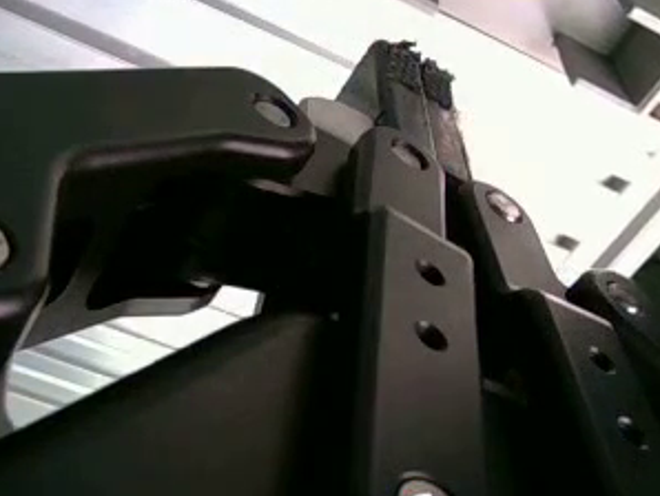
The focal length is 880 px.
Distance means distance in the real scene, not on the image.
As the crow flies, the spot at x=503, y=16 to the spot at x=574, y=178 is 3.7 in.
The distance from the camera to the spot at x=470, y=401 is 3.4 in.
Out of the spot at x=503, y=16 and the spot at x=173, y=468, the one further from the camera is the spot at x=503, y=16.
